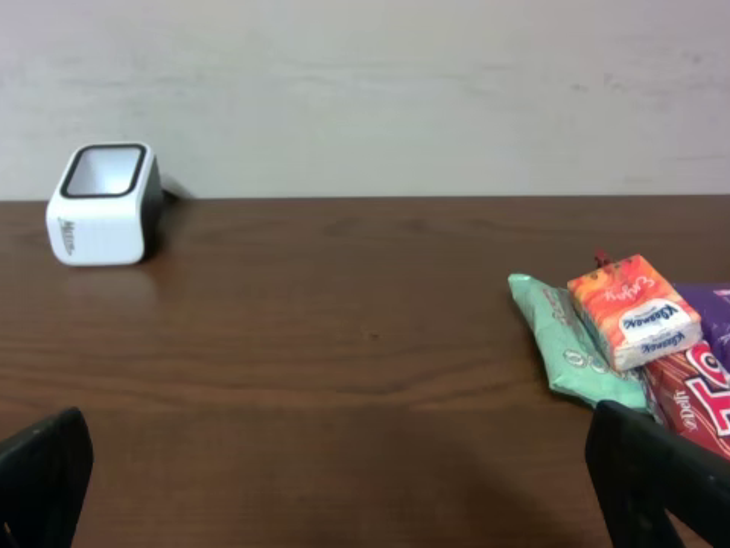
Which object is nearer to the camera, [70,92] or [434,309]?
[434,309]

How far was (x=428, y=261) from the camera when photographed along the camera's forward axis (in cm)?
49.5

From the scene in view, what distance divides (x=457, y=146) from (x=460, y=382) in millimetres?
341

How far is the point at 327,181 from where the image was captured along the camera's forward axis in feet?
1.984

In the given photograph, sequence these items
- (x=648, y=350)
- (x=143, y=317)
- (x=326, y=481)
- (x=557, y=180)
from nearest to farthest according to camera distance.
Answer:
(x=326, y=481) → (x=648, y=350) → (x=143, y=317) → (x=557, y=180)

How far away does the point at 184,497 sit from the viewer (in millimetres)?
265

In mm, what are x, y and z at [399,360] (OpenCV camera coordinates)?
(25, 64, 369)

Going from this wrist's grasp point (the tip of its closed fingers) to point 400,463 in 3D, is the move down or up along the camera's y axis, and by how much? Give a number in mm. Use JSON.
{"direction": "down", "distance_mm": 77}

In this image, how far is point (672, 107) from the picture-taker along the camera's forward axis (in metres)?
0.604

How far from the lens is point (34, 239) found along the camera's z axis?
50.8cm

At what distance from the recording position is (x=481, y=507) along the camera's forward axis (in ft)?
0.886

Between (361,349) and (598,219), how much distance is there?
363 millimetres

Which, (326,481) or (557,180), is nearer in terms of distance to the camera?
(326,481)

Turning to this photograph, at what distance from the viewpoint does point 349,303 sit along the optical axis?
1.407 feet

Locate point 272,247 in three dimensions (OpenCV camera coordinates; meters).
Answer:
(-0.096, -0.028, 0.507)

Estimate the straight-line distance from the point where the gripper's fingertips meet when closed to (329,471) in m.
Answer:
0.206

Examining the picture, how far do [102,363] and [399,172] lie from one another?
39.6 centimetres

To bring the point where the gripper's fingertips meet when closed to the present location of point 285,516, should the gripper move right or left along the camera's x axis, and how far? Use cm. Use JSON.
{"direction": "left", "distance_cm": 3.6}

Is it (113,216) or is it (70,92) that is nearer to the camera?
(113,216)

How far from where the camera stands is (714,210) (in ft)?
2.019

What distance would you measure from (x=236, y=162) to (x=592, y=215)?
426 mm

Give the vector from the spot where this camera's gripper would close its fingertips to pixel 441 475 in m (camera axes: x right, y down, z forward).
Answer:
(0.050, 0.081, 0.192)

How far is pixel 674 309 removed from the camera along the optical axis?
314 millimetres

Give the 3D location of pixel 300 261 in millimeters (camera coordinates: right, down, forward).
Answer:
(-65, -13, 488)

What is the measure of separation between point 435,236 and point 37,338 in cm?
38.4

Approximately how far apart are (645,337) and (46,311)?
1.488ft

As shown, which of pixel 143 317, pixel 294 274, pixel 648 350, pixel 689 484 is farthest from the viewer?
pixel 294 274
